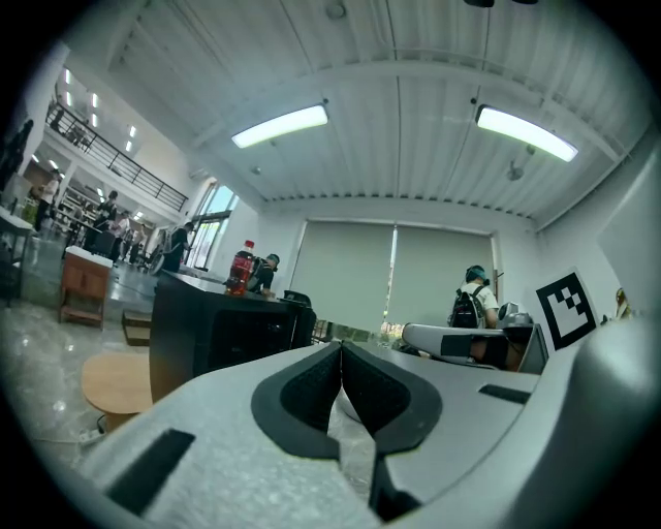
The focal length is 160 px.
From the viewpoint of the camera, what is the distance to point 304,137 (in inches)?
64.96

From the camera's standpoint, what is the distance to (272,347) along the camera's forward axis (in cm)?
52.8

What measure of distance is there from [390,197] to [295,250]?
77.39 inches

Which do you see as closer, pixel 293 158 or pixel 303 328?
pixel 303 328

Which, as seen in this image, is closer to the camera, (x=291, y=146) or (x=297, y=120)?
(x=297, y=120)

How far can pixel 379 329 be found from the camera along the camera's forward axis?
2.227 meters

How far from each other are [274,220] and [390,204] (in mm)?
2359

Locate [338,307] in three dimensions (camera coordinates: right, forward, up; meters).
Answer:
(0.071, 2.486, -0.696)

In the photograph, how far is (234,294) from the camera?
367 millimetres

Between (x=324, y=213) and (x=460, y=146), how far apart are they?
2.308 metres

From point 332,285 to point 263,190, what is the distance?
94.31 inches

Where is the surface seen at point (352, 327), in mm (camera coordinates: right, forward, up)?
(294, 2339, -978)

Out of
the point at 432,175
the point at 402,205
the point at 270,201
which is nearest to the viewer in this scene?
the point at 432,175

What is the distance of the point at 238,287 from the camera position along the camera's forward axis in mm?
393

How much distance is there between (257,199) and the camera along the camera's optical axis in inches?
123.39

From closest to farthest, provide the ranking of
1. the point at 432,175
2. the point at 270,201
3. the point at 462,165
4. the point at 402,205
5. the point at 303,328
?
the point at 303,328 < the point at 462,165 < the point at 432,175 < the point at 402,205 < the point at 270,201

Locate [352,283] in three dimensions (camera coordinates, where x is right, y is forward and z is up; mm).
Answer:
(307, 2524, -311)

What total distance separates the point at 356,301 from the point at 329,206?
5.856 ft

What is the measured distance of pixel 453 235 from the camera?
7.361 feet

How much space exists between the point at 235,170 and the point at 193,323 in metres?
3.206

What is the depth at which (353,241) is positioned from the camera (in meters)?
2.713

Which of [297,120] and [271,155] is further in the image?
[271,155]

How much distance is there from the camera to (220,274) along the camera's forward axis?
3.241m
